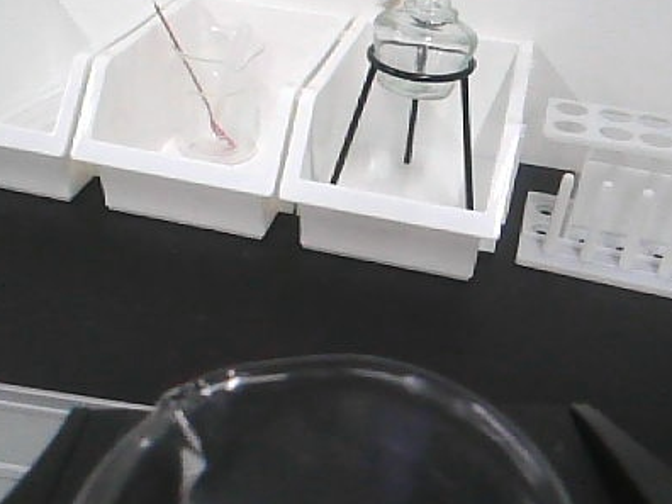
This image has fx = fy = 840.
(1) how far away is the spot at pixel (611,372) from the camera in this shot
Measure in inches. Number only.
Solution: 21.3
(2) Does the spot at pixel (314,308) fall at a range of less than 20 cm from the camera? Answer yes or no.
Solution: no
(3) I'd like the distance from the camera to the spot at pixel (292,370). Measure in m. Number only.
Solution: 0.111
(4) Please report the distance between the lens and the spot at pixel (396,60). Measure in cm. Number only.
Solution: 60.5
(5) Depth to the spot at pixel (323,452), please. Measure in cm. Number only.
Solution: 10.9
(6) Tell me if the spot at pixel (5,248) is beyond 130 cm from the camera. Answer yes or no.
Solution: no
